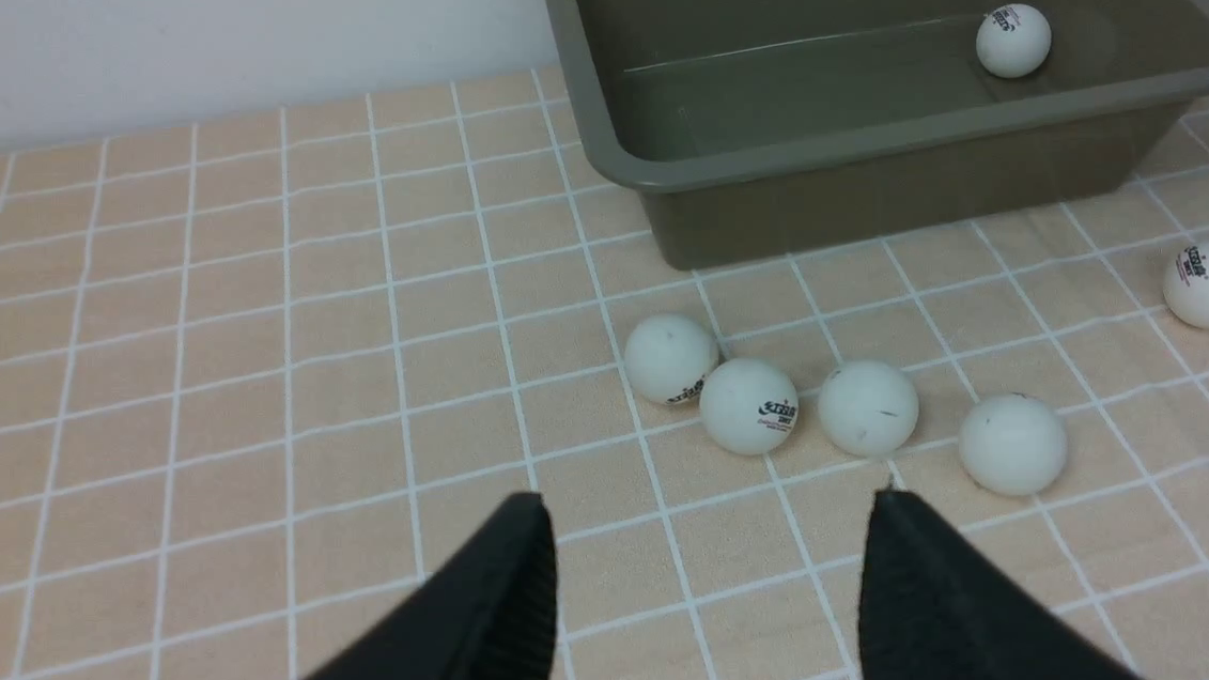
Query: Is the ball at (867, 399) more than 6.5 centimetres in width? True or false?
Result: false
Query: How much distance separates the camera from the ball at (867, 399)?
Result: Looks like 37.4 centimetres.
